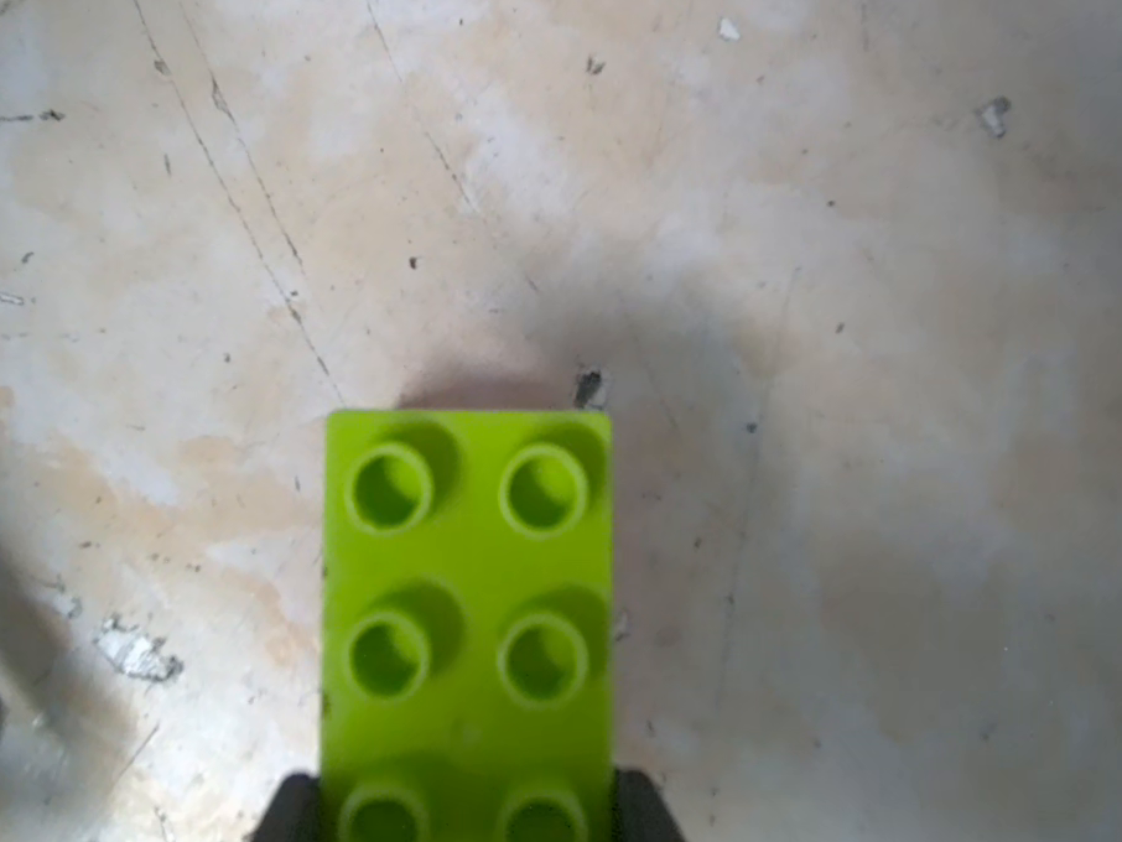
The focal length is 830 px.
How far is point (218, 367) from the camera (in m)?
0.134
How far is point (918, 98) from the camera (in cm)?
13.1
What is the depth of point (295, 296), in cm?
13.4
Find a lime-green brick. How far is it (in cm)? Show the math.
Pixel: (465, 510)
Edges: (322, 737), (609, 737)
Span in pixels = 609 - 322 = 287 px
Real span ≈ 2.8 cm
Distance from the camera = focal length · real span / span in pixels = 830 · 2.8 / 287 = 8.1 cm
